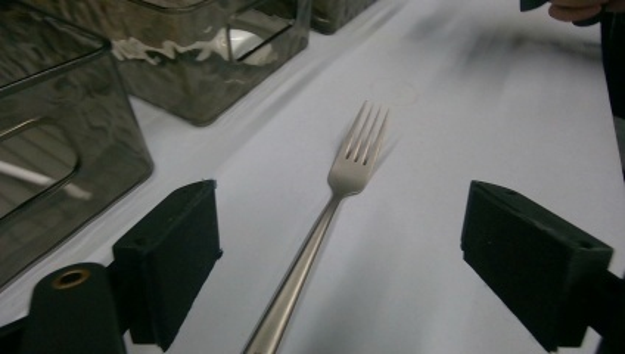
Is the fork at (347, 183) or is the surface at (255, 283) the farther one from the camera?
the fork at (347, 183)

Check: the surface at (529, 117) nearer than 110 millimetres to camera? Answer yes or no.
no

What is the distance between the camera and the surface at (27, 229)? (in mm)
138 millimetres

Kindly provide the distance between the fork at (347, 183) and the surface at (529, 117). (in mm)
176 millimetres

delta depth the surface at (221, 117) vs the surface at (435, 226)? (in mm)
46 millimetres

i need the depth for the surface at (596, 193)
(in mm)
208 millimetres

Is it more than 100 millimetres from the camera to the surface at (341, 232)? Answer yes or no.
yes

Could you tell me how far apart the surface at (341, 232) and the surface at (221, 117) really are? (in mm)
121 millimetres

